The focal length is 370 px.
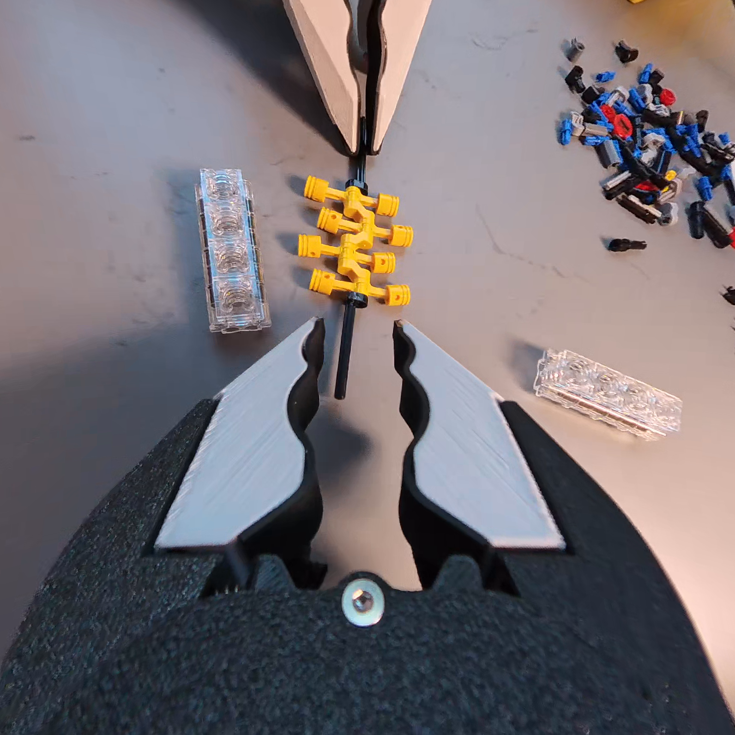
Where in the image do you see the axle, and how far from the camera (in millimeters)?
(344,352), 160 millimeters

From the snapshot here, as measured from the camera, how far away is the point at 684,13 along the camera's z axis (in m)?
0.30

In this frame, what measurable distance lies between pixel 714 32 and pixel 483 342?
1.197 ft

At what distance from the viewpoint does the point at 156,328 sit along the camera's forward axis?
149 millimetres

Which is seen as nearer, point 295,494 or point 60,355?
point 295,494

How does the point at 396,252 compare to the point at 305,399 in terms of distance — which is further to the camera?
the point at 396,252

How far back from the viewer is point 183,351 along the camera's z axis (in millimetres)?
149

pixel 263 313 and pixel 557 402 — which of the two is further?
pixel 557 402

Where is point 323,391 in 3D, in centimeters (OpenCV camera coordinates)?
(-2.0, 1.0, 16.0)

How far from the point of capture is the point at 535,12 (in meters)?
0.26

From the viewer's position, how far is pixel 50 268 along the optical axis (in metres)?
0.14

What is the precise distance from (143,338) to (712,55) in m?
0.46

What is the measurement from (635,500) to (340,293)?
17.5 cm

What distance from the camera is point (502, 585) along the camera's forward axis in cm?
6.2

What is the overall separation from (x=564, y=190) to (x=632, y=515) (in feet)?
0.60

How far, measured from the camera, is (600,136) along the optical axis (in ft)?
0.77

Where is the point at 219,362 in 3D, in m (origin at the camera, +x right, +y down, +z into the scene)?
(-0.061, -0.002, 0.152)

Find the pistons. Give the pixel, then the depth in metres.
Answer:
[356,242], 0.170 metres

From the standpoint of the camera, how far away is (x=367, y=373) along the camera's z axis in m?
0.17
